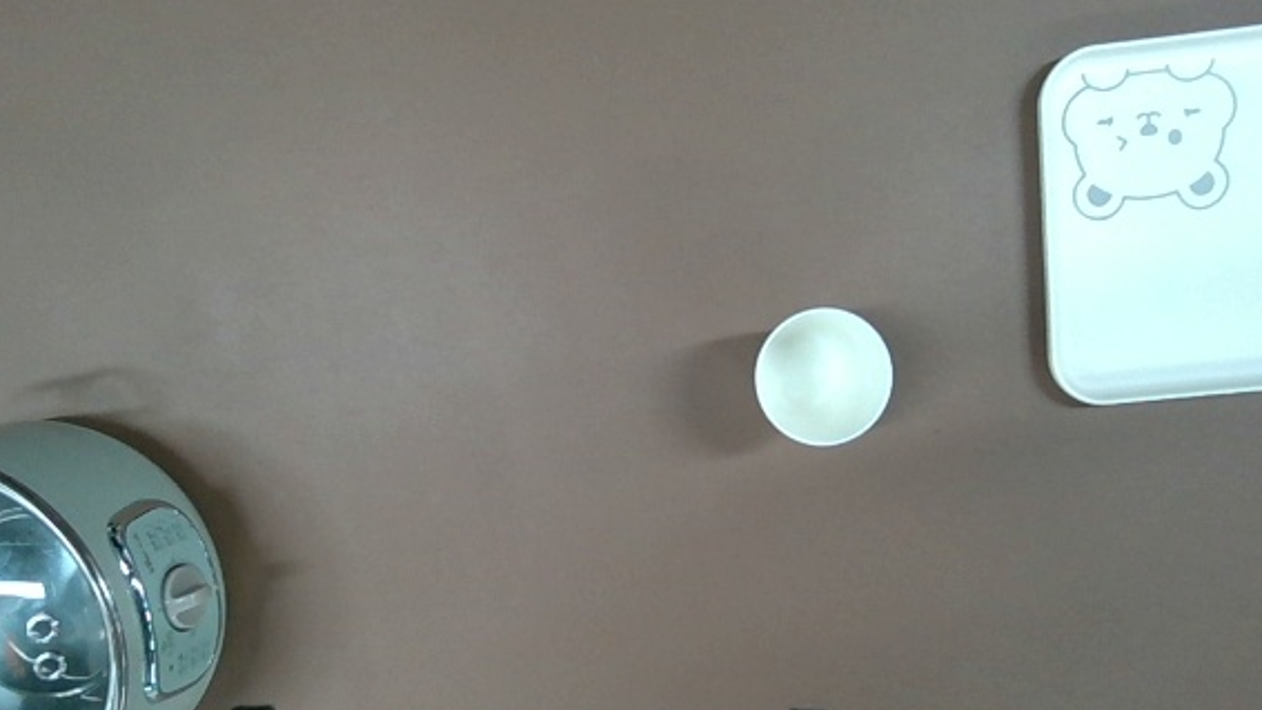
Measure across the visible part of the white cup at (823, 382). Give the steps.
Physical size ≈ 8.2 cm
Opposite edges: (823, 308), (823, 446)
Size in pixels = 446 - 308 = 138 px
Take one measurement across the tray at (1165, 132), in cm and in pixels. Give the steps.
Physical size ≈ 22.1 cm
Opposite edges: (1165, 38), (1165, 397)
Size in pixels = 397 - 38 = 359 px
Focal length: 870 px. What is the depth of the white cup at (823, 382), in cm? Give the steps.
Distance = focal length × physical size / size in pixels = 870 × 8.2 / 138 = 51.7 cm
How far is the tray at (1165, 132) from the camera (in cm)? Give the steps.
Distance = focal length × physical size / size in pixels = 870 × 22.1 / 359 = 53.6 cm
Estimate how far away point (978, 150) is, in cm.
54.4
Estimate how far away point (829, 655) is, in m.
0.589
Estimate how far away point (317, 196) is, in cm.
57.9
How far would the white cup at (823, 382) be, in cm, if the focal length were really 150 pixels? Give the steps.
Distance = focal length × physical size / size in pixels = 150 × 8.2 / 138 = 8.9 cm
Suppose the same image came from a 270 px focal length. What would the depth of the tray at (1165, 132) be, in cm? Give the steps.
Distance = focal length × physical size / size in pixels = 270 × 22.1 / 359 = 16.6 cm
